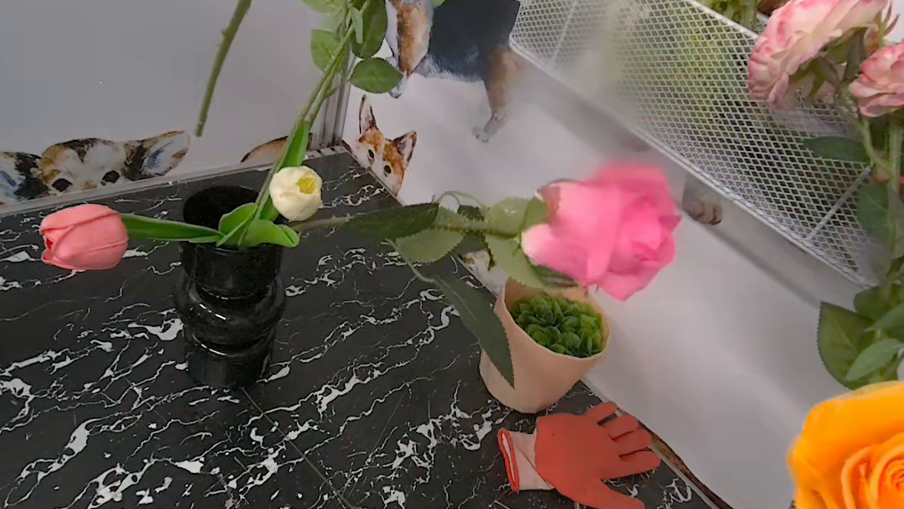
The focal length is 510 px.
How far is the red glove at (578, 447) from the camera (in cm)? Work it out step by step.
Actual span ≈ 9.8 cm
Opposite edges: (567, 496), (587, 412)
Apparent span = √((587 - 567)² + (496 - 412)²) = 86 px
Depth = focal length × actual span / apparent span = 510 × 9.8 / 86 = 58.1 cm
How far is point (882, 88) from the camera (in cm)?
28.4
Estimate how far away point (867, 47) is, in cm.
30.3
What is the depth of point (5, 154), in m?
0.643
